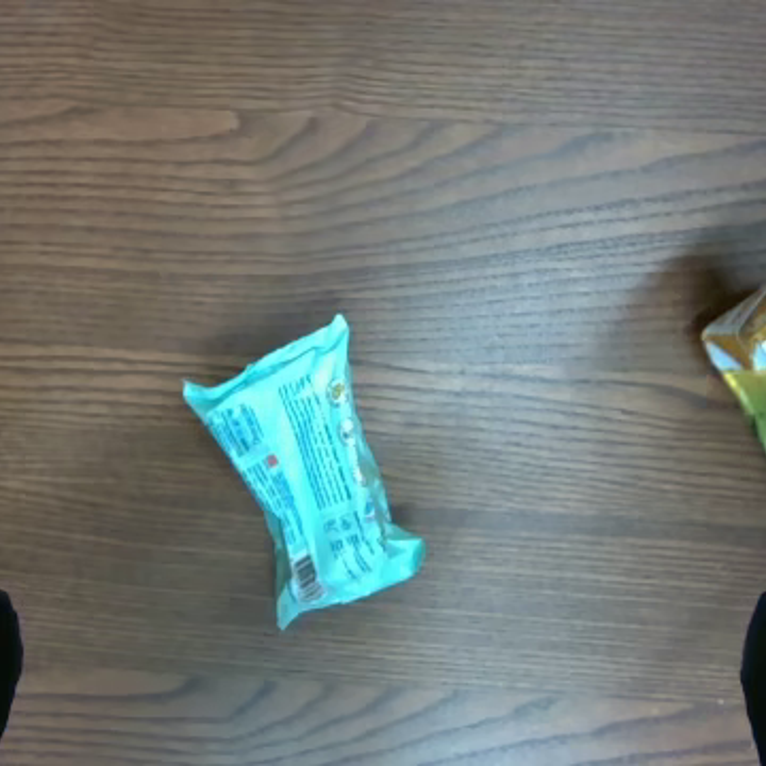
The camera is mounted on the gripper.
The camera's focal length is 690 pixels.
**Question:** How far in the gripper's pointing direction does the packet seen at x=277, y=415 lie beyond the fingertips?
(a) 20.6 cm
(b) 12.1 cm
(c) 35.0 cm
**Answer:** a

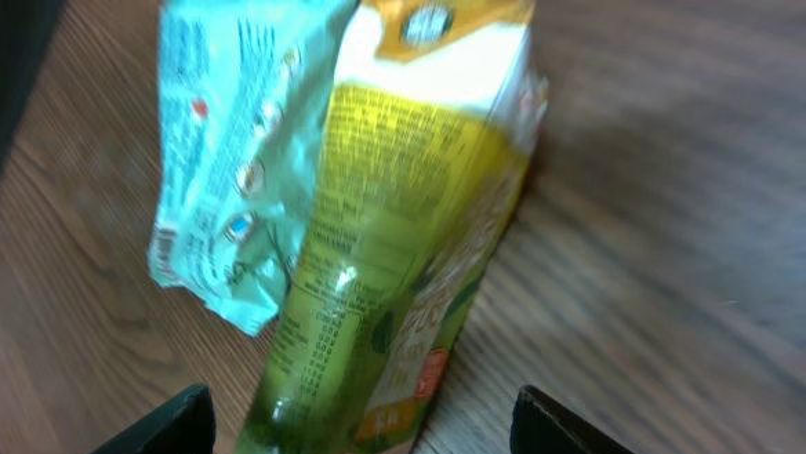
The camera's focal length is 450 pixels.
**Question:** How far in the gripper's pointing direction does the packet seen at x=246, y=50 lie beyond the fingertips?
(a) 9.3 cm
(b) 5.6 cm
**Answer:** a

